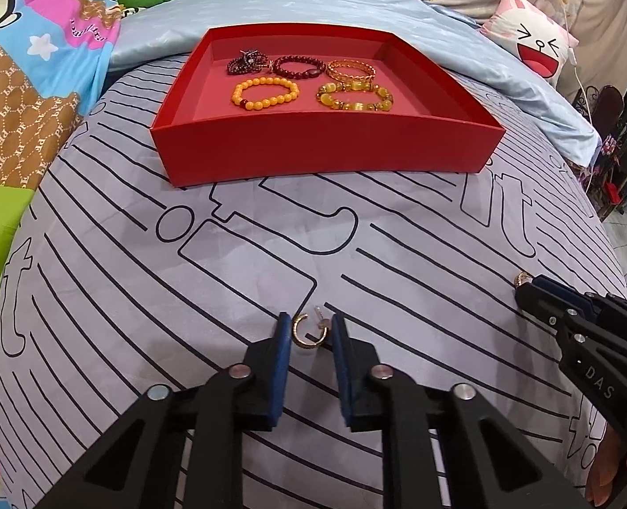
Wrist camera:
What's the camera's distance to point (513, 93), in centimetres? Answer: 34.8
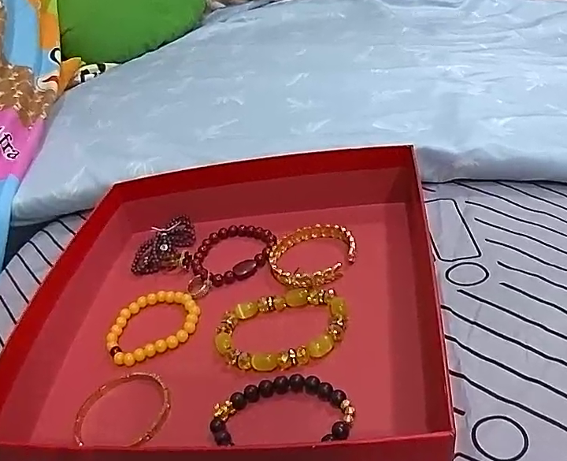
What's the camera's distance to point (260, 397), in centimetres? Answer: 23.8
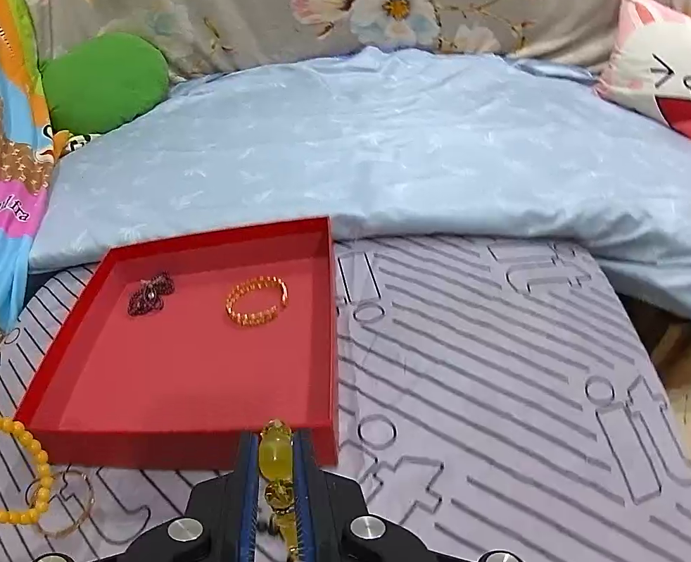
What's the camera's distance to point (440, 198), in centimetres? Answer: 46.3
